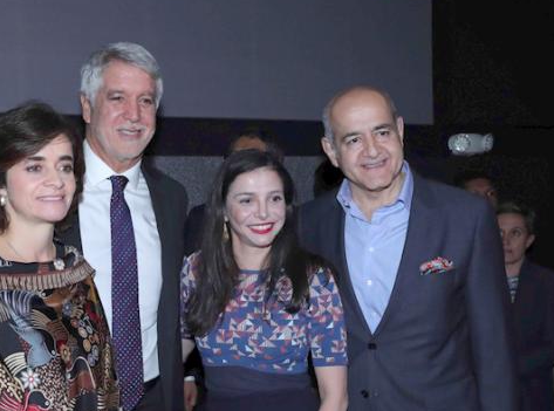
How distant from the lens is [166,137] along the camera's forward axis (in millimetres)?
3468

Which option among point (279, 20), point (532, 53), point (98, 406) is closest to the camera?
point (98, 406)

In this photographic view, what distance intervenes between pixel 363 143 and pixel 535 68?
2.85 metres

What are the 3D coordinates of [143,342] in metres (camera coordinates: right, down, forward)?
(-0.40, 0.42, 2.45)

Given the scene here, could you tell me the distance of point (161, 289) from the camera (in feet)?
8.19

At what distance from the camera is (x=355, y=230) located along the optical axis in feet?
7.86

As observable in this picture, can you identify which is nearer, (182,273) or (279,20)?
(182,273)

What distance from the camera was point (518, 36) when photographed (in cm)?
473

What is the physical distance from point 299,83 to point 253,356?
1.84 m

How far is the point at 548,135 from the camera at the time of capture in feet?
16.4

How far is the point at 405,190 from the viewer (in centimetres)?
237

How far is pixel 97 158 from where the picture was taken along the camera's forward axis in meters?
2.49

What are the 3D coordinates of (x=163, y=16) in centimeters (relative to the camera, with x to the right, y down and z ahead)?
(-46, -76, 335)

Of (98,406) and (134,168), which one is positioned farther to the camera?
(134,168)

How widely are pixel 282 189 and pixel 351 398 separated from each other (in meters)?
0.63

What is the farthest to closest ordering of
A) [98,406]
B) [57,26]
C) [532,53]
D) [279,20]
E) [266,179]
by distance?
[532,53] → [279,20] → [57,26] → [266,179] → [98,406]

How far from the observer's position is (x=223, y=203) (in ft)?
7.63

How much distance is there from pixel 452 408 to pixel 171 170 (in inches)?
64.1

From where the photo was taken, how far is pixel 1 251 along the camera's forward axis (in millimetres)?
1820

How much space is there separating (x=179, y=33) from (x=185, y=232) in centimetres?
105

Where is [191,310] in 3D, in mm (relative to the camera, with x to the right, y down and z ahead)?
(-242, 298, 2297)

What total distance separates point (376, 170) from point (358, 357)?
1.72ft

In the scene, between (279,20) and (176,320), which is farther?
(279,20)
